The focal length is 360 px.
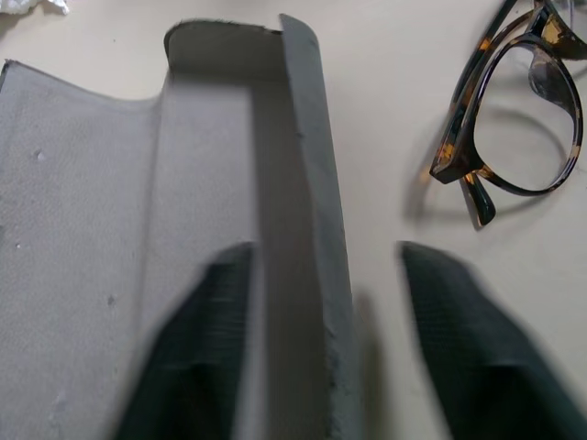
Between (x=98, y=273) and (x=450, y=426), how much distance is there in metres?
0.108

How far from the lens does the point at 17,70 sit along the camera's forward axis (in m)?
0.125

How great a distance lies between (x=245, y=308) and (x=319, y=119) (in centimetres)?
5.9

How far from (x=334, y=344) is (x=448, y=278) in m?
0.034

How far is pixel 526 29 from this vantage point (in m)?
0.141

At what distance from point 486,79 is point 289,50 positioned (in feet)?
0.245

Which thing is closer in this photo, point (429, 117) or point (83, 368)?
point (83, 368)

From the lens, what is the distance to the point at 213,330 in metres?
0.069

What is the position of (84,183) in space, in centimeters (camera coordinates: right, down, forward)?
(-7.4, -1.4, 12.7)

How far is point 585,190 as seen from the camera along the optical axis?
0.117 metres

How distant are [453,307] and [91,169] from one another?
12.6cm

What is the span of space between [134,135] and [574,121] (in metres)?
0.165

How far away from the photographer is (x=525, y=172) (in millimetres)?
122

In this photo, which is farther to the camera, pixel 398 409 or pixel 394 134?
pixel 394 134

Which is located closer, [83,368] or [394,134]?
[83,368]

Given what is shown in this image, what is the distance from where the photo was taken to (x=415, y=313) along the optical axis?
3.78 inches

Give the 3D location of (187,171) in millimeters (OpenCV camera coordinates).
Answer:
(-38, -18, 130)

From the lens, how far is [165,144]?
13.3cm

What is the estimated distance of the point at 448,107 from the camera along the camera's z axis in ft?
0.443

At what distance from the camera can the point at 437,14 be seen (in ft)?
0.509

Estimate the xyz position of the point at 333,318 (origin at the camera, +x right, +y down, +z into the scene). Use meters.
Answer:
(0.008, 0.020, 0.076)
